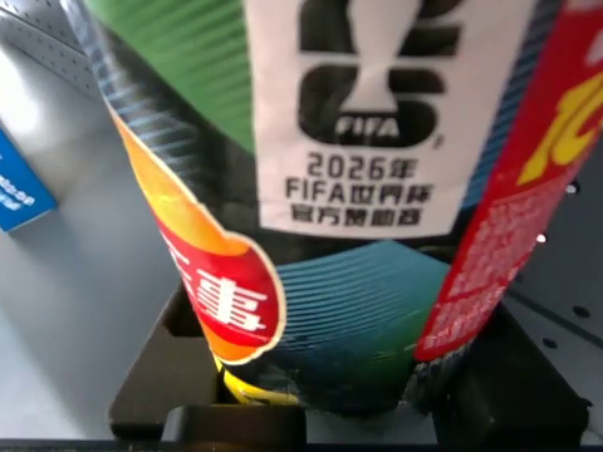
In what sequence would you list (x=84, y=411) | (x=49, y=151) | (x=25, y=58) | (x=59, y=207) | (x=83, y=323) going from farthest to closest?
(x=25, y=58)
(x=49, y=151)
(x=59, y=207)
(x=83, y=323)
(x=84, y=411)

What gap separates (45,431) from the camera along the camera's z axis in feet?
0.730

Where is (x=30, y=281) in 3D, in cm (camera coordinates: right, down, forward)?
(-19.7, 4.1, 29.4)

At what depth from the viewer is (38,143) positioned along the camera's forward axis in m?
0.409

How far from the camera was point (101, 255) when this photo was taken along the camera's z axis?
0.307 metres

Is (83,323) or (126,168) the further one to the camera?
(126,168)

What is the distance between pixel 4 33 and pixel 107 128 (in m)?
0.275

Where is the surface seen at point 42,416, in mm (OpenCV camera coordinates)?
(-147, 108, 229)

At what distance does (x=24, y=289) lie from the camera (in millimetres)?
289

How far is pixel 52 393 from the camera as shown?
0.779ft

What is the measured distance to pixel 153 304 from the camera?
10.82 inches

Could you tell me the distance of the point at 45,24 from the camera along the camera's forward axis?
419mm

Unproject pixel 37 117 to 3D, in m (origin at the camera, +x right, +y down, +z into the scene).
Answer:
(-0.290, -0.119, 0.442)

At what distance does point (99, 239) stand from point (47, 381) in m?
0.112

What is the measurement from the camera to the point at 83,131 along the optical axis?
0.419m

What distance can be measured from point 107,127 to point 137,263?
19.5 cm

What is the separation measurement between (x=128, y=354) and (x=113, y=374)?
14mm

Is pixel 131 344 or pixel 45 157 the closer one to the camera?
pixel 131 344

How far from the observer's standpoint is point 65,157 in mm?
390

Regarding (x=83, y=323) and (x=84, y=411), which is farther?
(x=83, y=323)

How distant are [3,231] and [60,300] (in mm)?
103

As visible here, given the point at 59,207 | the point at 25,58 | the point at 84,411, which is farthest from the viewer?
the point at 25,58

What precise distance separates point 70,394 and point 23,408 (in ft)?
0.088
